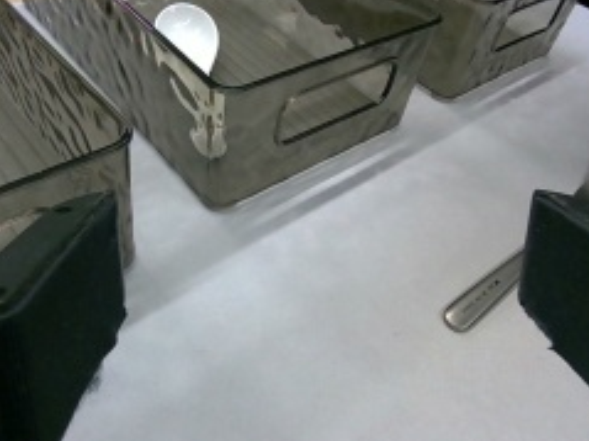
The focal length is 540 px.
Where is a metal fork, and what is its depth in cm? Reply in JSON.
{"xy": [484, 296], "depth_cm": 25.7}
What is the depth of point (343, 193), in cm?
29.8
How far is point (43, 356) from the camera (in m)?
0.067
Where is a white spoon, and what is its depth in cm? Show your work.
Position in the image: (190, 25)
Edges: (165, 5), (216, 52)
Size in the image = √((216 − 165)² + (52 − 5)²) = 69 px
Actual size ≈ 4.9 cm
Distance from the camera = focal length × actual size ÷ size in the image = 540 × 4.9 ÷ 69 = 38.3 cm
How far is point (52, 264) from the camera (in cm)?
7.2
